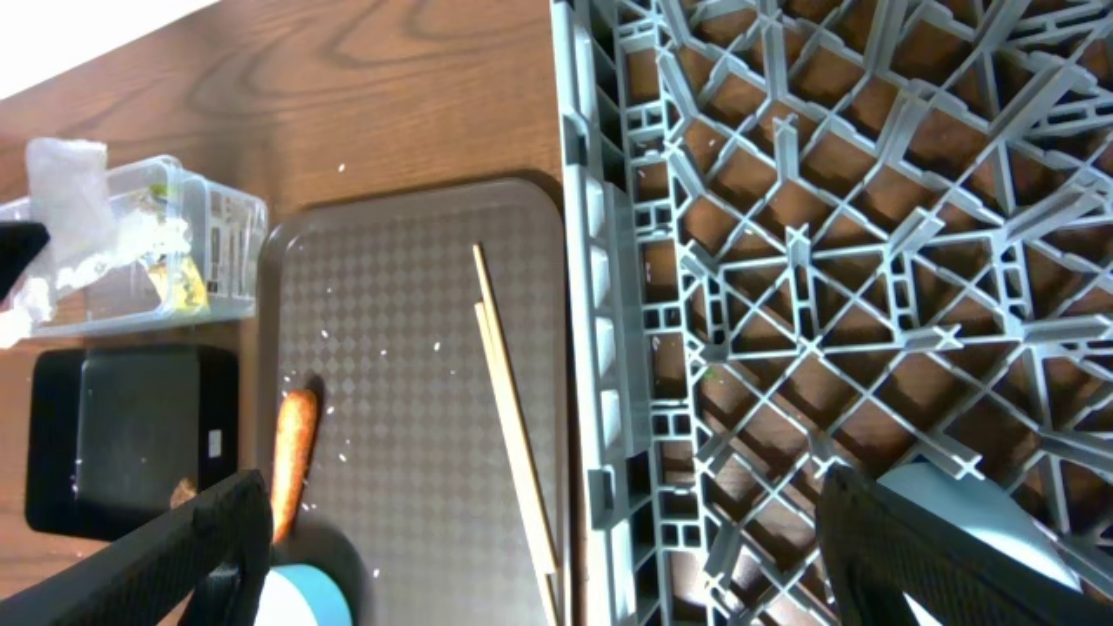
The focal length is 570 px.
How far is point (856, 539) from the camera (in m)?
0.08
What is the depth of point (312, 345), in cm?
49.5
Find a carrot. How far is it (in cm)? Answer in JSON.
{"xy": [296, 428], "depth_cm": 46.9}
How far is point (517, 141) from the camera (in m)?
0.43
